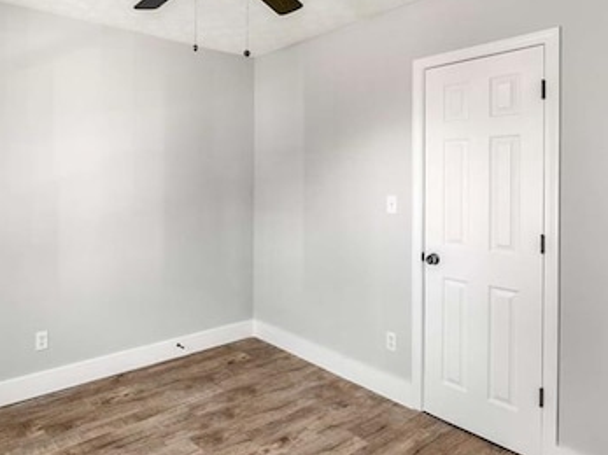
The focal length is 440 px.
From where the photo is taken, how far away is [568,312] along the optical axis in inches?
93.1

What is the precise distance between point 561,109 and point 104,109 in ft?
9.10

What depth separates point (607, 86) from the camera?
2.15 meters

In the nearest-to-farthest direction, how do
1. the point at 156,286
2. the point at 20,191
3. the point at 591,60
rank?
the point at 591,60, the point at 20,191, the point at 156,286

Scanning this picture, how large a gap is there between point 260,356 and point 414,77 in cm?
239

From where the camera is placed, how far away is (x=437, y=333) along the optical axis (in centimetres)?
287

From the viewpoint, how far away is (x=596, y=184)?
2.23 metres

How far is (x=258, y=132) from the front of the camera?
12.8 feet

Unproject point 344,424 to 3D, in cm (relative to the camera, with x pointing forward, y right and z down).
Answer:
(280, 20, 113)

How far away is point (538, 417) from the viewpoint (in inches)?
99.0

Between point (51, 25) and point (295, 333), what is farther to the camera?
point (295, 333)

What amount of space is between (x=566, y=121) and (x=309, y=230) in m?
1.86

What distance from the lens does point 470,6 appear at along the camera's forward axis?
252 cm

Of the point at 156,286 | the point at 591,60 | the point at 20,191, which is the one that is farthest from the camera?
the point at 156,286

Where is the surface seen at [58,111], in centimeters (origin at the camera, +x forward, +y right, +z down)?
(275, -166, -79)

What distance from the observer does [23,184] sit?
8.67ft

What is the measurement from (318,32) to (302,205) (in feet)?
4.41

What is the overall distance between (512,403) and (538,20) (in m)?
1.98

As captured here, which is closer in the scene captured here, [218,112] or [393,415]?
[393,415]

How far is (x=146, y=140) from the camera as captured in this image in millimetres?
3231

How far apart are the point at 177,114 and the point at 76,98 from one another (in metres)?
0.81

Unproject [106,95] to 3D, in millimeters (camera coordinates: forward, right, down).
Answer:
(2971, -1441, -960)
